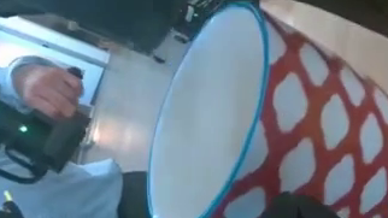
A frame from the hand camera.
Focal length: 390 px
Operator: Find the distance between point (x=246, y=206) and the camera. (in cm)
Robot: Close to 10.4 centimetres.
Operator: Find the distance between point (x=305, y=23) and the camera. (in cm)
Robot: Close to 29.5 centimetres.
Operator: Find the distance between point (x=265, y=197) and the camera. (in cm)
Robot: Close to 10.3 centimetres.
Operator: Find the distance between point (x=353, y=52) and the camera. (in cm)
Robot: Close to 23.2 centimetres.
